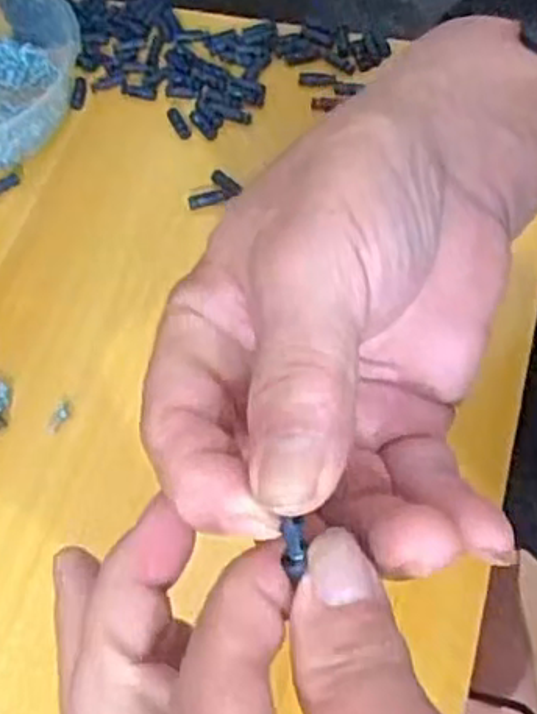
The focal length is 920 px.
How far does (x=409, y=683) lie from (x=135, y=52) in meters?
0.48

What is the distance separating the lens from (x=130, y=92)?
564mm

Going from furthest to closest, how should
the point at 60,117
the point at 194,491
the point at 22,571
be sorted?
the point at 60,117, the point at 22,571, the point at 194,491

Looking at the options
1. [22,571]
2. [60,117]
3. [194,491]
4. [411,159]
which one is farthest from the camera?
[60,117]

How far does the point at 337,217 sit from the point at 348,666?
0.10 metres

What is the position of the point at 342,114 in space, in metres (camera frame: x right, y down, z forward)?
(0.020, -0.064, 0.238)

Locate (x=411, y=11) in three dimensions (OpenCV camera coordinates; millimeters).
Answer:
(156, -376, 972)

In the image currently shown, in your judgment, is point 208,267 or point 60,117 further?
point 60,117

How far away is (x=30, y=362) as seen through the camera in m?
0.49

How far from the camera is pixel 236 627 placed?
0.672 ft

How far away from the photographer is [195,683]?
20.0 centimetres

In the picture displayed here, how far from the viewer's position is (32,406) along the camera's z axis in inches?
18.69

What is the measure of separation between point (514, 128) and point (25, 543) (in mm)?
302

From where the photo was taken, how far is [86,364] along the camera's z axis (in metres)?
0.49

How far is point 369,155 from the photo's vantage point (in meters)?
0.23

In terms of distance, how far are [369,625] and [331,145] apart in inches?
4.47

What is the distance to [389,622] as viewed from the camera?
0.20 meters

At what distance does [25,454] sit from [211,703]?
291 mm

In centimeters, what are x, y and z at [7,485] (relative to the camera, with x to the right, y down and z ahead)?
(-12.9, 6.3, 45.4)

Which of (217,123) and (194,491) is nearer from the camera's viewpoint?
(194,491)

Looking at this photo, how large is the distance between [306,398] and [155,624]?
0.210ft

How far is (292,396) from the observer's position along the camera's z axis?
205 mm

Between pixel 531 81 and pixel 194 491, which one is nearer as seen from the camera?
pixel 194 491
